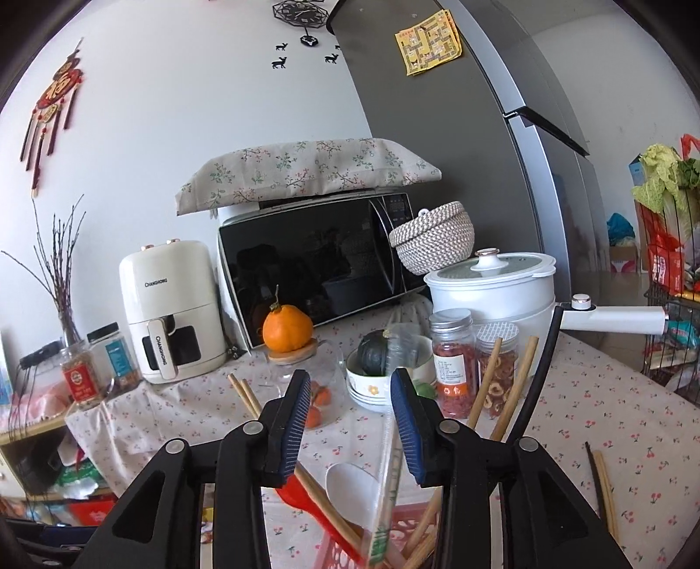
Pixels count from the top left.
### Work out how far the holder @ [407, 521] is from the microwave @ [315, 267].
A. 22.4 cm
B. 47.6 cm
B

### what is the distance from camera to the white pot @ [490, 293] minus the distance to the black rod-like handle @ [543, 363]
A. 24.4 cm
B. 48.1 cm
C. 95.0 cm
A

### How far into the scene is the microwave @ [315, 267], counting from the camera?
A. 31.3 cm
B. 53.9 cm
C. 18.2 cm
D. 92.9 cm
B

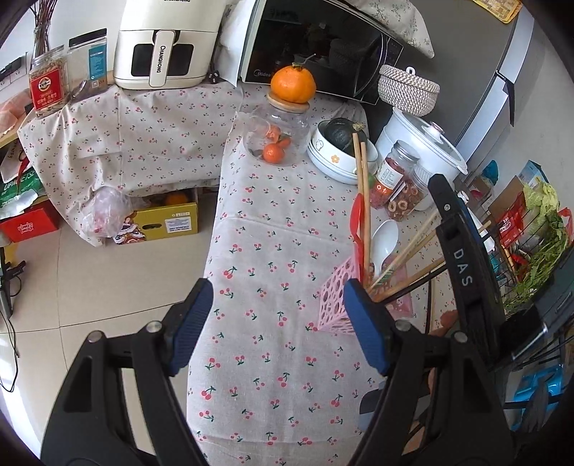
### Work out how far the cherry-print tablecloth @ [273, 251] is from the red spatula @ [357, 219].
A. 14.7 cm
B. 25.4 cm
A

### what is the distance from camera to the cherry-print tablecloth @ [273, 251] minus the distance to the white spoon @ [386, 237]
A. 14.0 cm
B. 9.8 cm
B

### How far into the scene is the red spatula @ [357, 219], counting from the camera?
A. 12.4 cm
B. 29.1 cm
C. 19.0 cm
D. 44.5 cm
C

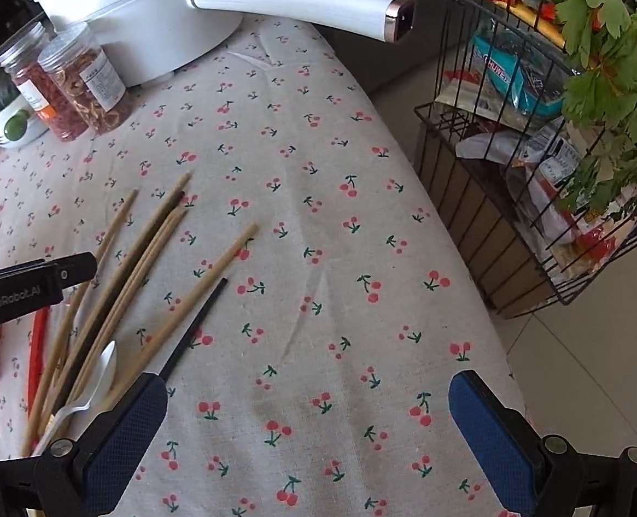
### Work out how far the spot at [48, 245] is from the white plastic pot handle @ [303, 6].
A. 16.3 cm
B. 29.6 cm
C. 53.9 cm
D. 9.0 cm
B

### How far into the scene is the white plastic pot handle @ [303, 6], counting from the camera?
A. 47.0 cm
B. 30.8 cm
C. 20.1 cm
C

